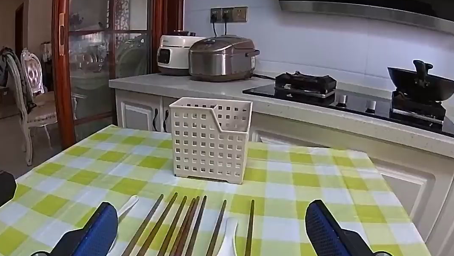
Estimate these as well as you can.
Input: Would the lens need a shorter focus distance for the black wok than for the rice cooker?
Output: yes
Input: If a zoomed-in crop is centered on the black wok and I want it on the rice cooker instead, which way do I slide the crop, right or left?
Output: left
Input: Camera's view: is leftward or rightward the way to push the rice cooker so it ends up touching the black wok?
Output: rightward
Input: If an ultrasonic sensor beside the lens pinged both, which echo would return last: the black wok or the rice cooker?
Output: the rice cooker
